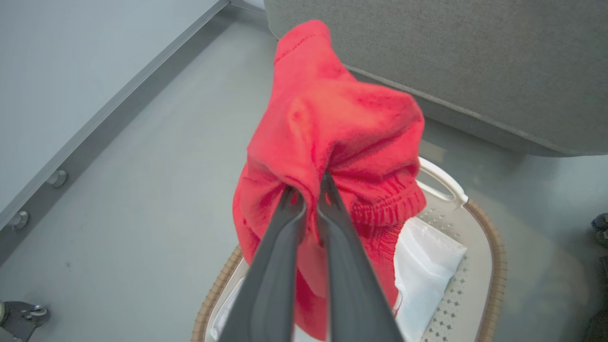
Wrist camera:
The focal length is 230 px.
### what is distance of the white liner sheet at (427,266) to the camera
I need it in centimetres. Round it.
30

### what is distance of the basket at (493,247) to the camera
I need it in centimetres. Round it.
22

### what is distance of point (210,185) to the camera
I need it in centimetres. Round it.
47

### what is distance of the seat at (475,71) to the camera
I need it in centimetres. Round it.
27

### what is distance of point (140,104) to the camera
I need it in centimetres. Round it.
56

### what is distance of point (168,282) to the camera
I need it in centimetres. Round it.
41

